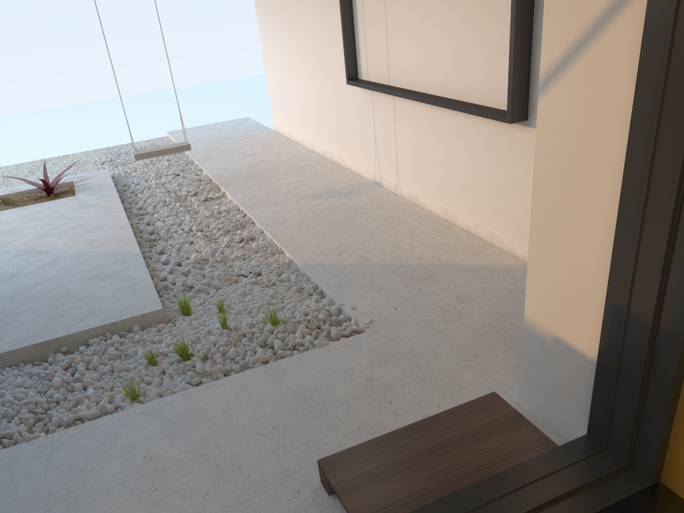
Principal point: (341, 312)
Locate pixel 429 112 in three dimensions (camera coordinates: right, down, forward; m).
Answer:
(0.55, -1.27, 3.75)

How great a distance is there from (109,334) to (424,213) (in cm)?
220

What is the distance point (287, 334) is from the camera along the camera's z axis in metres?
2.86

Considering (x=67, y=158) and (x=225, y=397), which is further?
(x=67, y=158)

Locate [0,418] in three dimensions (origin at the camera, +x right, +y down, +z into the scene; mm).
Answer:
(-1434, 446, 2475)

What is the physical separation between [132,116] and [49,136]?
6.00ft

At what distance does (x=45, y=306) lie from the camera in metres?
3.22

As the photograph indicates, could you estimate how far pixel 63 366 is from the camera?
2769mm

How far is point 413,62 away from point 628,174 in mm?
2605

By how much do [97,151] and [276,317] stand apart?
527cm

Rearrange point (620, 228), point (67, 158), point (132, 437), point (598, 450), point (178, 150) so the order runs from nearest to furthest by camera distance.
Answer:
point (620, 228) < point (598, 450) < point (132, 437) < point (178, 150) < point (67, 158)

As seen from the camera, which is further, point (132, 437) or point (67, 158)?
point (67, 158)

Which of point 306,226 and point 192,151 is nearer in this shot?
point 306,226

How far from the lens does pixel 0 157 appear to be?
408 inches

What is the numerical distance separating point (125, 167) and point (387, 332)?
4.39m

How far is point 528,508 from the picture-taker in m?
1.61

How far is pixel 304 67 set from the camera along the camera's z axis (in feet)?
17.9

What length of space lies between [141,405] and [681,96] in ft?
7.01

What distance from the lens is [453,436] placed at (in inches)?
77.3

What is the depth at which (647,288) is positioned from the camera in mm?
1469

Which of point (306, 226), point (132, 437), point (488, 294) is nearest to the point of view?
point (132, 437)

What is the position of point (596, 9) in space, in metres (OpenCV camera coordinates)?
(0.62, -0.73, 1.43)

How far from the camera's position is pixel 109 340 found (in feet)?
9.80
